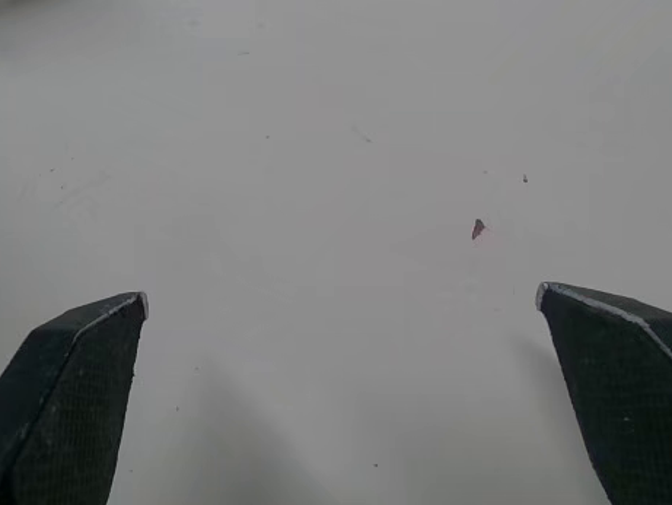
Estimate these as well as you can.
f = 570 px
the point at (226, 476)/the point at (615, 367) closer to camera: point at (615, 367)
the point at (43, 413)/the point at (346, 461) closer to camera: point at (43, 413)
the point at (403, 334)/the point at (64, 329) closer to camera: point at (64, 329)
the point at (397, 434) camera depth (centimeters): 12
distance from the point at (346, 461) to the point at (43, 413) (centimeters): 7
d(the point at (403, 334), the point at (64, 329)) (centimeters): 8
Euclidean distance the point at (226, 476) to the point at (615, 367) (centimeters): 8
